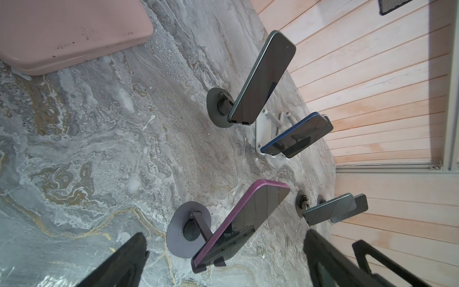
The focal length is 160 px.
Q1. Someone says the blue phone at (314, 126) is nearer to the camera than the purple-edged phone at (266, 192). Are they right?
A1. no

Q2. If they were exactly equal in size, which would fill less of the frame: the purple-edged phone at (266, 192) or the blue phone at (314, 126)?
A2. the blue phone

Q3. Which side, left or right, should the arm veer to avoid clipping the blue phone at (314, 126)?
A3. left

